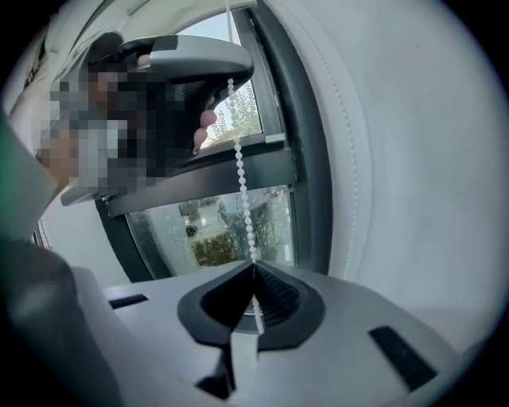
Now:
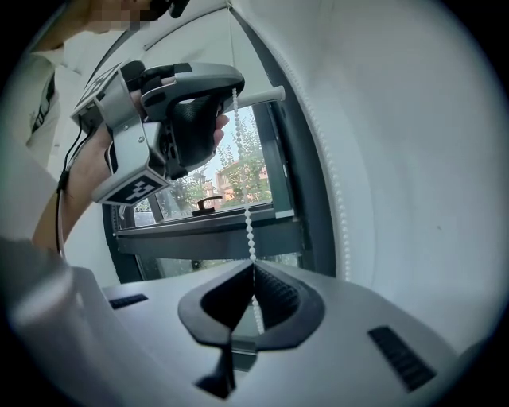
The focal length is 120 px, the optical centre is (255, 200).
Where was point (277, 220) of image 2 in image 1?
[268, 147]
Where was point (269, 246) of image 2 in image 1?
[260, 178]
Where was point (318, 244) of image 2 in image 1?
[312, 162]
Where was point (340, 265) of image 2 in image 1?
[337, 185]
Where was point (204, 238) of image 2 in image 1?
[192, 177]
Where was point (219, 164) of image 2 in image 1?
hidden
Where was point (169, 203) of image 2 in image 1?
hidden
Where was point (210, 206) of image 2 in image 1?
hidden
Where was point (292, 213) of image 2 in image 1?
[283, 137]
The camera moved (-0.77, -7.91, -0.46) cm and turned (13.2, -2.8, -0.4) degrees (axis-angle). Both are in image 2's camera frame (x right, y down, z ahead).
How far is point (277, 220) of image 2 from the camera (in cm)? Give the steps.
In image 1: (268, 147)
Lens distortion: small
With the camera's turn undone = (268, 147) rotated by (-13.2, 2.8, 0.4) degrees = (273, 177)
Parallax in y = 177 − 220 = -43 px
Pixels from centre = 177 − 200 = -23 px
Depth = (focal length × move down − pixels from centre × move ahead) / parallax = (120 × (-7.91) − (-23) × (-0.46)) / (-43) = (-949.2 − 10.58) / (-43) = -959.78 / (-43) = 22.3 cm
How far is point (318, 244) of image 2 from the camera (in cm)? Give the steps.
In image 1: (312, 162)
Lens distortion: too large to triangulate
Depth by eye ≈ 15.5 cm
